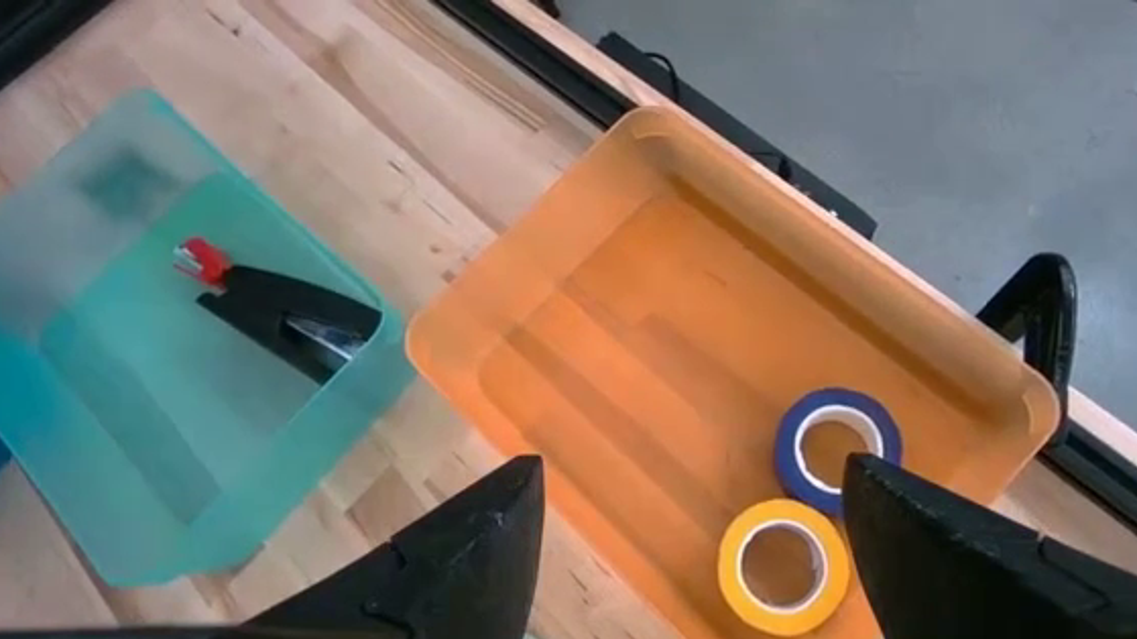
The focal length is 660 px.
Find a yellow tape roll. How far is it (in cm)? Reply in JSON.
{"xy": [794, 619], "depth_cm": 30.1}
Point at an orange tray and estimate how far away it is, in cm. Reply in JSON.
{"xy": [672, 302], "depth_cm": 38.4}
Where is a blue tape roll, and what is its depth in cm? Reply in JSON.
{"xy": [828, 405], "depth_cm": 33.3}
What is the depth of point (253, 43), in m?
0.496
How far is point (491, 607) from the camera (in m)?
0.079
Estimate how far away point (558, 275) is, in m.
0.391
